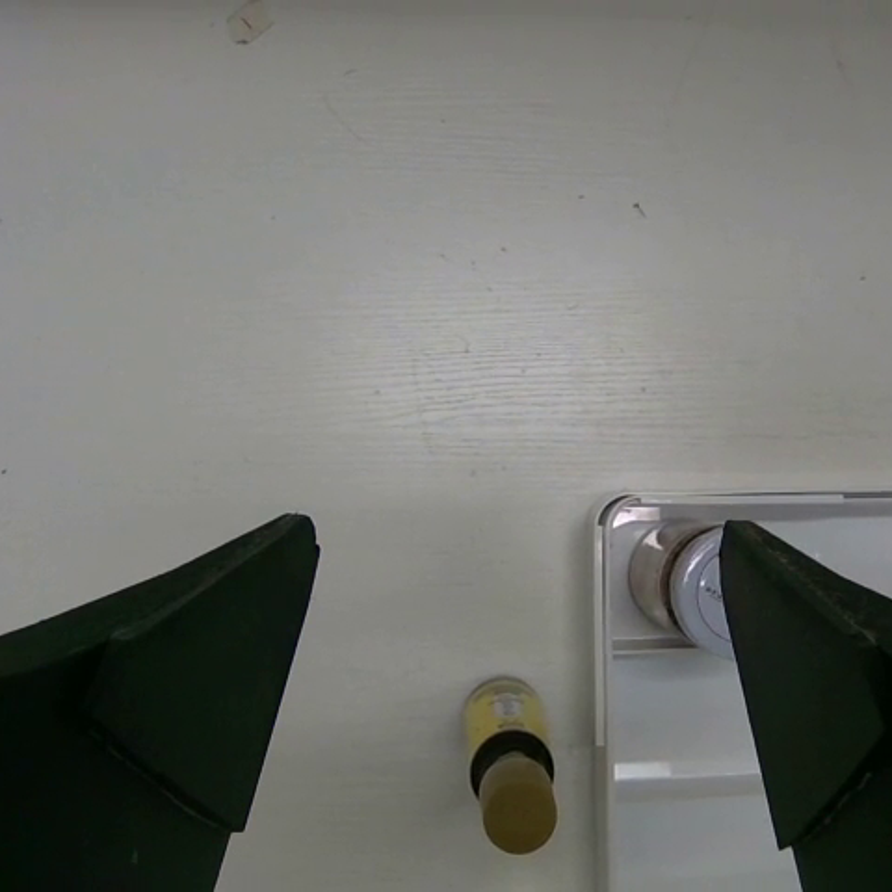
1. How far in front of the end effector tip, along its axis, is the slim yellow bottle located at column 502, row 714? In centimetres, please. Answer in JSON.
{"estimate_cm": 4.1}
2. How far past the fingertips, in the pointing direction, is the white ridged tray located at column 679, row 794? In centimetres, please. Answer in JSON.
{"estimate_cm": 3.1}
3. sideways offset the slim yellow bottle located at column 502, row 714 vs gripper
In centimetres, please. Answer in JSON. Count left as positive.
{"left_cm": 1.3}
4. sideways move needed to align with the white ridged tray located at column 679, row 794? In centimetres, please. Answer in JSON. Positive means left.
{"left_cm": -8.5}
